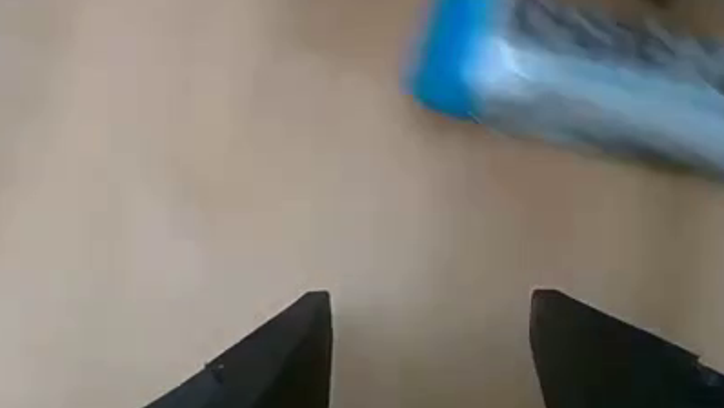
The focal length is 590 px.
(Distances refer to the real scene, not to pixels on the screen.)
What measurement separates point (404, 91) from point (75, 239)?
0.258ft

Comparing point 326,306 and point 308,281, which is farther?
point 308,281

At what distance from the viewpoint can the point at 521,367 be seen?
0.390ft

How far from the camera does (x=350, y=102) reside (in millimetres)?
135

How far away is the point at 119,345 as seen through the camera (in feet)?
0.39

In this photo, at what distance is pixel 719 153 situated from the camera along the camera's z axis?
12.9 cm

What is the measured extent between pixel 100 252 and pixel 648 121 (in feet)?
0.40

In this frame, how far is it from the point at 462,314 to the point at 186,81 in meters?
0.08

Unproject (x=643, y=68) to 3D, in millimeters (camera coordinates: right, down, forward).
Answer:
(64, -31, 134)

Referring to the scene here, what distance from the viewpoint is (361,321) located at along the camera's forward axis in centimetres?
12.1

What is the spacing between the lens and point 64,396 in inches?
4.62

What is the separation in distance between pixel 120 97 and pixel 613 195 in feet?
0.37

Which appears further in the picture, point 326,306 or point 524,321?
point 524,321

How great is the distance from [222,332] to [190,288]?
1.2 cm

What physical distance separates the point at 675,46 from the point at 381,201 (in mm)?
79

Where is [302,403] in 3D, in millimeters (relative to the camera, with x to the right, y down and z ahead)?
(-8, 28, 82)

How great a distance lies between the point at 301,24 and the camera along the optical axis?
0.14 meters

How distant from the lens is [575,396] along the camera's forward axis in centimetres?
8.5

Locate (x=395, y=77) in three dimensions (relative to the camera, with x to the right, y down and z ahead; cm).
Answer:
(0.8, -2.9, 13.6)

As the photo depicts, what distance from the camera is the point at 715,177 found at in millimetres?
130

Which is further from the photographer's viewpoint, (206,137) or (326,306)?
(206,137)
